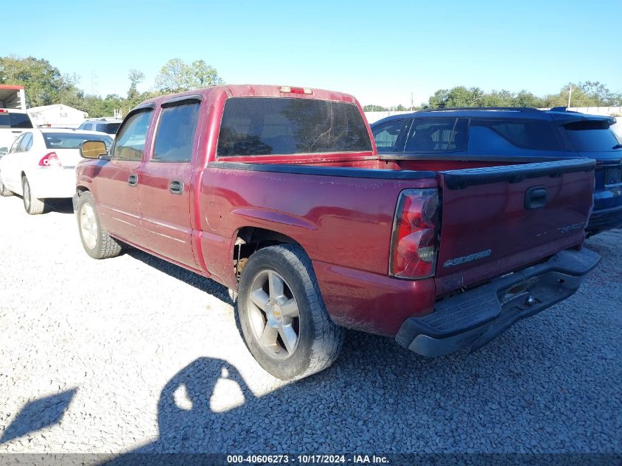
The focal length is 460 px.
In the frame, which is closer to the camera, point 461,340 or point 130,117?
point 461,340

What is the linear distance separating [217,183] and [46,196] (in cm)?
638

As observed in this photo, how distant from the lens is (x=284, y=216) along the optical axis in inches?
111

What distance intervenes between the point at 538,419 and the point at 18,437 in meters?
2.93

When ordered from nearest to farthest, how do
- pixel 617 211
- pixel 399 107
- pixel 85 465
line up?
pixel 85 465 < pixel 617 211 < pixel 399 107

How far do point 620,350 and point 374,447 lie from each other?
2251mm

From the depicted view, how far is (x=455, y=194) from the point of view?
2306mm

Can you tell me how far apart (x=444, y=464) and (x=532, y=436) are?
0.58 meters

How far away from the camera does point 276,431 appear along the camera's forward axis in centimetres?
258

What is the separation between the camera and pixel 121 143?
492cm

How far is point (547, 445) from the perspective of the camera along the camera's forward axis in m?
2.47

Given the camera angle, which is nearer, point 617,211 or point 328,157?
point 328,157

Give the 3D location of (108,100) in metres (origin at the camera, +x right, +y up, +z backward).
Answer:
(-33.15, 21.74, -75.71)

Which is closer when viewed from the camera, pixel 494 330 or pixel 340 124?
pixel 494 330

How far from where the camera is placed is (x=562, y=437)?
8.29 feet

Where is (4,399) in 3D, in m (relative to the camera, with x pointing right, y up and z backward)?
(-1.91, -1.04, -2.88)

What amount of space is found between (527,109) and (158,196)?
15.5 feet

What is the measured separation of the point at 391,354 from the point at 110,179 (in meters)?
3.41

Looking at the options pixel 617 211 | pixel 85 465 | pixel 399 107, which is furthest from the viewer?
pixel 399 107

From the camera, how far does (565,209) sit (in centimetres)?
306

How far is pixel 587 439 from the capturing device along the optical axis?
2.50 m

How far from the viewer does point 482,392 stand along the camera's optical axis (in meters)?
2.96

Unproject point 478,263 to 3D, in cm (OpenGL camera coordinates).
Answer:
(93, -17, -255)
